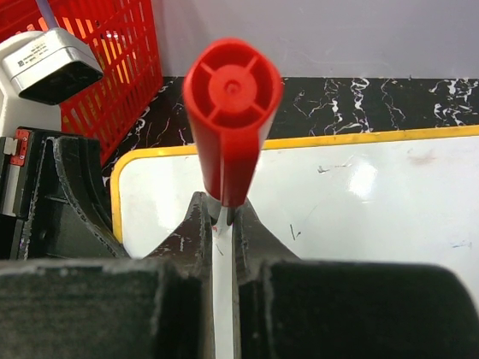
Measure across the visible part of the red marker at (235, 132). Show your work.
True span: about 1.3 cm
Edge pixels: (188, 115), (263, 142)
Span in pixels = sqrt((263 - 188)^2 + (142 - 115)^2) = 80 px
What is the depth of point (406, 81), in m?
0.518
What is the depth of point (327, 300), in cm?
3.2
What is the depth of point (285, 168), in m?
0.195
